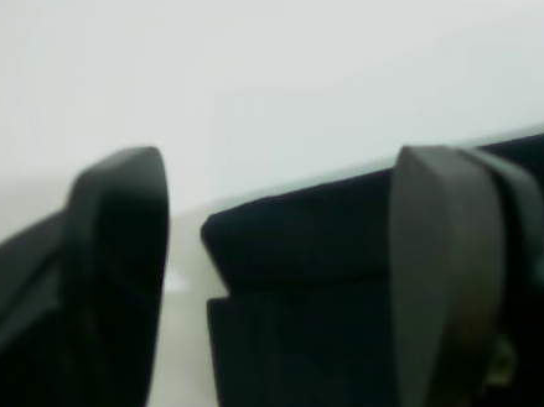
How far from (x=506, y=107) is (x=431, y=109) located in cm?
1.9

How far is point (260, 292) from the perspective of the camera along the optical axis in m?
0.19

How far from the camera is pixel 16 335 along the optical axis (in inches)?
3.02

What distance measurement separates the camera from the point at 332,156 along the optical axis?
0.608ft

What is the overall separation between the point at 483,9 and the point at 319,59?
0.146ft

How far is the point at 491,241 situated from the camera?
8.1 cm

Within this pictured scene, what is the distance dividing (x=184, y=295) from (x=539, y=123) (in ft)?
0.36

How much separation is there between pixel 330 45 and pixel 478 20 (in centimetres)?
3.9

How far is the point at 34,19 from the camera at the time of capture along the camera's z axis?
0.21m

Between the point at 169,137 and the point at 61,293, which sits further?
the point at 169,137

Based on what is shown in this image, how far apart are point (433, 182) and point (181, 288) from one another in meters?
0.12

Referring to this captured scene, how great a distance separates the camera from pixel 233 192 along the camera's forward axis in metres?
0.19

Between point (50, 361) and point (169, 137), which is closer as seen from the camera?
point (50, 361)

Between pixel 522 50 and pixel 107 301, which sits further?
pixel 522 50

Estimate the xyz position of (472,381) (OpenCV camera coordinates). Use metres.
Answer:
(0.026, 0.023, 0.085)

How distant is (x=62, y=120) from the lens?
20.8 cm

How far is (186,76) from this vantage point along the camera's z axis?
196mm

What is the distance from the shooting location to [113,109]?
203 mm

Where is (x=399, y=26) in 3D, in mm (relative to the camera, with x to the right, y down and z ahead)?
(34, -46, 178)

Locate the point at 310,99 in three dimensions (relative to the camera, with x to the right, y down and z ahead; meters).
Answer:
(0.011, -0.028, 0.186)
